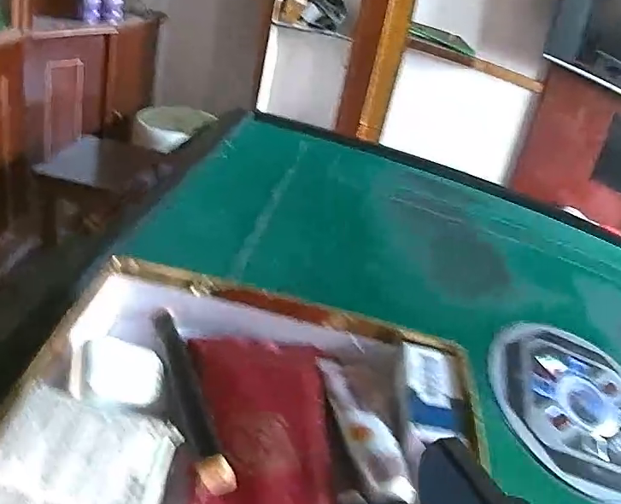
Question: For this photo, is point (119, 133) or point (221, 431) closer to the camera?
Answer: point (221, 431)

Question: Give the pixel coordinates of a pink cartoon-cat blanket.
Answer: not visible

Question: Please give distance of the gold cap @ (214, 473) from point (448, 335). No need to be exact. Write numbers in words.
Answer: twenty-five centimetres

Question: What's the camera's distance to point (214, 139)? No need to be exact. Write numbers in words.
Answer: sixty-two centimetres

